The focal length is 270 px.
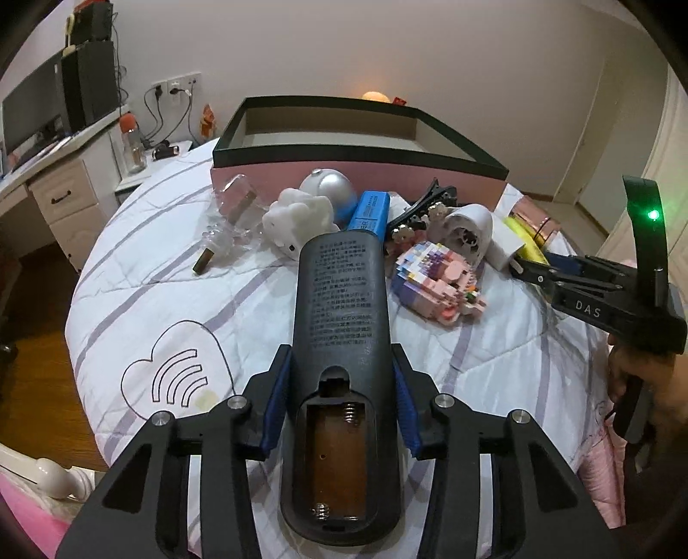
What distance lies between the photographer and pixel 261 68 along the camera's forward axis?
2.856 ft

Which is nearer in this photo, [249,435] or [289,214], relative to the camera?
[249,435]

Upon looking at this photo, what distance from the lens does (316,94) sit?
1.057 meters

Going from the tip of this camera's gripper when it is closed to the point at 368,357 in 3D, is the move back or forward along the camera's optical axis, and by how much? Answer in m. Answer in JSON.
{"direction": "back", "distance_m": 0.036}

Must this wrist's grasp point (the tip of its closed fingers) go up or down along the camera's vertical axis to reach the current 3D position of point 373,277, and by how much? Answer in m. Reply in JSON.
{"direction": "up", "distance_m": 0.037}

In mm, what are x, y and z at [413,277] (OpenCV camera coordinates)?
(44, -3, 149)

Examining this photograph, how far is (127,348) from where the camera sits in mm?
112

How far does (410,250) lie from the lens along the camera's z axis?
0.168 metres

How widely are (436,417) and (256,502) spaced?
0.269 feet

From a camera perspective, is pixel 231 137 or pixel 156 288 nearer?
pixel 156 288

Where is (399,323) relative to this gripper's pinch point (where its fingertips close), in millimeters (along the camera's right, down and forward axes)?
(36, -11, 18)

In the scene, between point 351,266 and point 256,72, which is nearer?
point 351,266

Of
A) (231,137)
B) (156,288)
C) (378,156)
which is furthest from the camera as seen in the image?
(231,137)

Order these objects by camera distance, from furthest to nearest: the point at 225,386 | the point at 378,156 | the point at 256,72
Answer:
the point at 256,72, the point at 378,156, the point at 225,386

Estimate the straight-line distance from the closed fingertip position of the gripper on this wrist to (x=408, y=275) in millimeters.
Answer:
61

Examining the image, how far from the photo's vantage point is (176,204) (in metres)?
0.203

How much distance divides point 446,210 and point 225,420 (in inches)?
6.84

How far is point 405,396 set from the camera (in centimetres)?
8.1

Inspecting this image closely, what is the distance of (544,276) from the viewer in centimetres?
16.0

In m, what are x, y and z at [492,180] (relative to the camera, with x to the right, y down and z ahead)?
(0.156, -0.102, 0.219)

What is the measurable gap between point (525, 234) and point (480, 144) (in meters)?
1.857

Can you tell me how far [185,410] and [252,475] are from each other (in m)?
0.043

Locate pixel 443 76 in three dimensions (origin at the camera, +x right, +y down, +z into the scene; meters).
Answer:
(0.620, -1.197, 1.100)

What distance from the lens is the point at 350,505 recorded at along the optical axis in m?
0.064

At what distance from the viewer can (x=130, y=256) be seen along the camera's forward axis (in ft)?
0.514

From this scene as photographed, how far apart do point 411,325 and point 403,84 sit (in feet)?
4.900

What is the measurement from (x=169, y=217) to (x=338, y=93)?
1268mm
